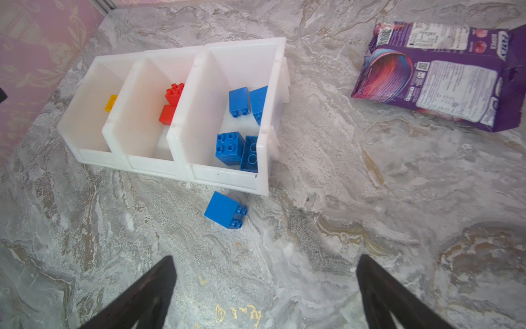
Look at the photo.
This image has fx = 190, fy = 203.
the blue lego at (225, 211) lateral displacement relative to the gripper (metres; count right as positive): -0.046
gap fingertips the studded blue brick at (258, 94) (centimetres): 22.4
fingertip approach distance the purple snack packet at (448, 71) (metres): 0.170
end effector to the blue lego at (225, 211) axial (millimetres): 116
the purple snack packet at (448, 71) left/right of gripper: right
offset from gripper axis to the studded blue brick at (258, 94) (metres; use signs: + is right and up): (-0.005, 0.046)
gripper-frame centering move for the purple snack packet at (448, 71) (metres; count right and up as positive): (0.216, 0.077)
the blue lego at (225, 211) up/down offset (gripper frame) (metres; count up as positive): -0.069
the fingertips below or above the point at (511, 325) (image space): above
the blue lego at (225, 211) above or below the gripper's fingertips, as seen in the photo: above
